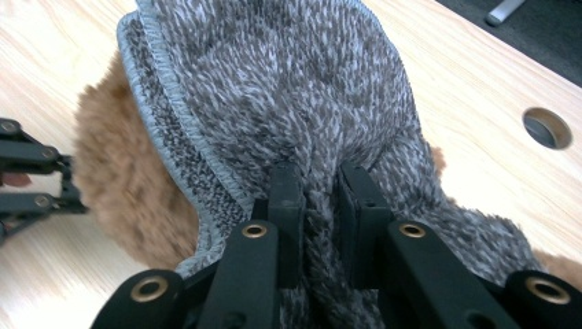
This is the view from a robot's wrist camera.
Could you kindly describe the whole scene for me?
A fluffy, speckled grey cloth with a blue-grey edge is draped over a brown furry object on a pale wood-grain tabletop, and black gripper jaws are holding the cloth from the bottom of the view. Part of another black gripper-like device reaches in from the left. A round hole is visible in the tabletop on the right, with a dark floor beyond the table's edge.
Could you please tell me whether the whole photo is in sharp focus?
No, the grey fabric is fairly clear, but the brown fur on the left looks blurry.
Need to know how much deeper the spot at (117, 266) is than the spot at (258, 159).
9.9 cm
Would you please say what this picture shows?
A black gripper is pinching a fuzzy grey cloth that lies over something brown and furry on a light wooden surface.
